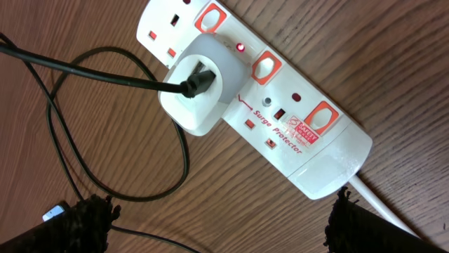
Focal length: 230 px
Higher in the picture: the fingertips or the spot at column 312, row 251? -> the fingertips
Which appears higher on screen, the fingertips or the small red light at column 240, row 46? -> the small red light at column 240, row 46
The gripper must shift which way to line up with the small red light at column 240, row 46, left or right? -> right
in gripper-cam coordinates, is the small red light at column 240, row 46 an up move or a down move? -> up
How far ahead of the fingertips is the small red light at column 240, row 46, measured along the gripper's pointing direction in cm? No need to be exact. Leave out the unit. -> 10
